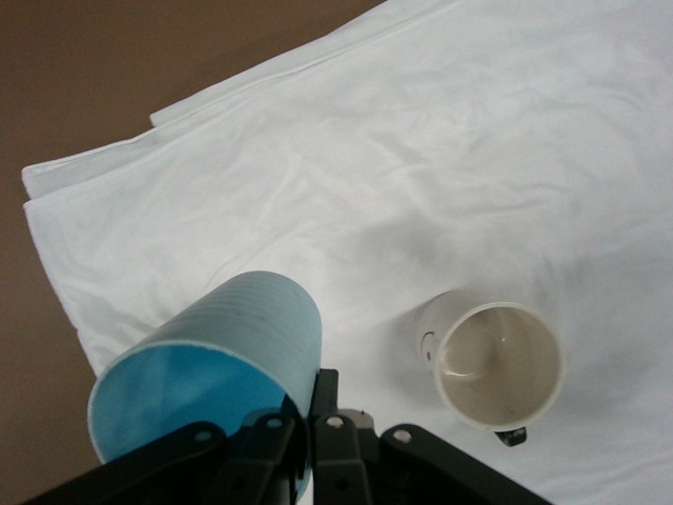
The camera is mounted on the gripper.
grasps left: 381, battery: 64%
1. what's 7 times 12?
84
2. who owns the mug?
Can't tell who owns it from a photo.
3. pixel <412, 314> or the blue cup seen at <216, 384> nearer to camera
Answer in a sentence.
The nearer to the camera, of pixel <412, 314> and the blue cup seen at <216, 384>, is the blue cup seen at <216, 384>.
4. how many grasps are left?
381 grasps
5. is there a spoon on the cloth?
No, no spoon there
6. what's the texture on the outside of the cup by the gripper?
Ridged, with fine rings around it
